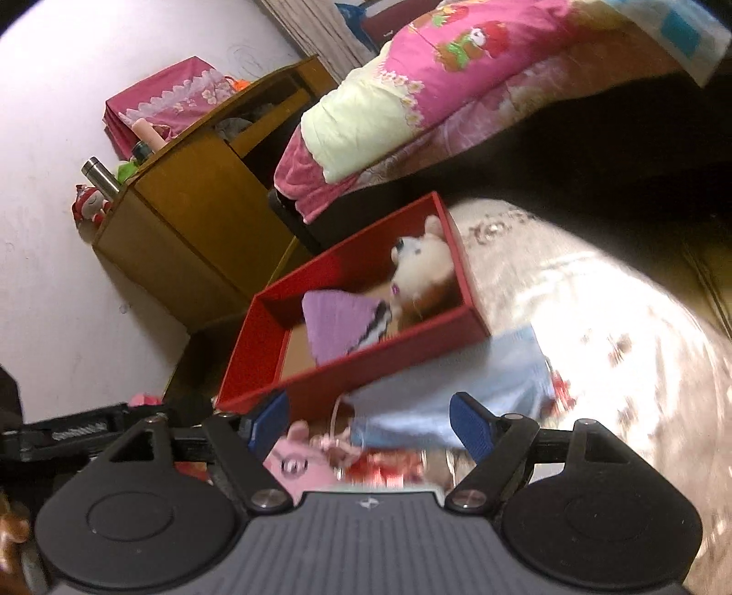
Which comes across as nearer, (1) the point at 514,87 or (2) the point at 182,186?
(1) the point at 514,87

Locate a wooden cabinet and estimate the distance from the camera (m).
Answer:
(192, 215), 0.791 m

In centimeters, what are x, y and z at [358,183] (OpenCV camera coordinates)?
(-1.7, -21.4, 51.1)

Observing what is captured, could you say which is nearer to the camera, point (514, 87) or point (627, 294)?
point (627, 294)

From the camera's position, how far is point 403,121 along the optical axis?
0.394 m

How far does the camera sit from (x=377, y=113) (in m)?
0.401

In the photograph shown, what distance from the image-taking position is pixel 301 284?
1.454 feet

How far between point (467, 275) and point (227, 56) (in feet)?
7.409

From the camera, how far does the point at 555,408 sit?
20.9cm

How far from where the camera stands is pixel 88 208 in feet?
2.651

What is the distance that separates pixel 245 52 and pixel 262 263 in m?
1.838

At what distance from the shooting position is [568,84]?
1.021ft

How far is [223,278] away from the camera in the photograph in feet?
2.839

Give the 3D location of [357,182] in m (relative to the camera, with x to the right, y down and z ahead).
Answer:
(-0.019, -0.215, 0.512)

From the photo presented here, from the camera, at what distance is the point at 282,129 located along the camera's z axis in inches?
46.94

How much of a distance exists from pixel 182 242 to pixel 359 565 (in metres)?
0.902

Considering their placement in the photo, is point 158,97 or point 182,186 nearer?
point 182,186

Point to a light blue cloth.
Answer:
(456,386)

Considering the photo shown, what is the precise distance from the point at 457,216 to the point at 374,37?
2541 millimetres
